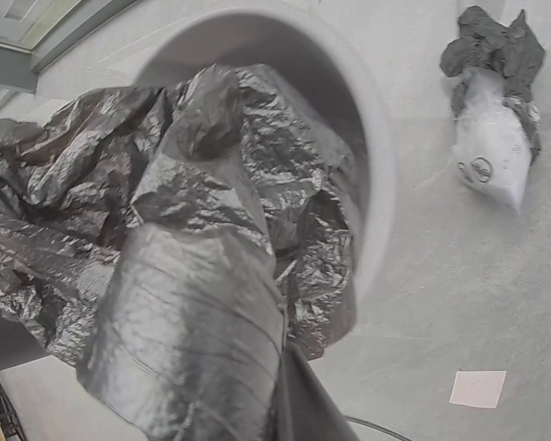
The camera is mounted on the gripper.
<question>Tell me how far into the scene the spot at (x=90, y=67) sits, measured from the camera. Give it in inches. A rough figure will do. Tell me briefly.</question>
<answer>Roughly 25 in from the viewpoint.</answer>
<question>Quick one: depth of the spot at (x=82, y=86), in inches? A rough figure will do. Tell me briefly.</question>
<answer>It's about 26 in away.</answer>
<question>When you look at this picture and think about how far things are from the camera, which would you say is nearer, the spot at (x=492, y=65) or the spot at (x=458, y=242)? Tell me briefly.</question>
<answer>The nearer one is the spot at (x=492, y=65).</answer>
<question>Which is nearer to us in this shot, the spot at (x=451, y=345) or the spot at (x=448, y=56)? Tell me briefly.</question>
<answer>The spot at (x=448, y=56), by the look of it.</answer>
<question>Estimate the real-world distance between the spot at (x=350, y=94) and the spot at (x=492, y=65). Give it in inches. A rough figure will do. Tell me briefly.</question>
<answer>~8 in</answer>
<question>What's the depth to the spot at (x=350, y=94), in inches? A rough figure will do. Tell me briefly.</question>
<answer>Maybe 5 in.</answer>
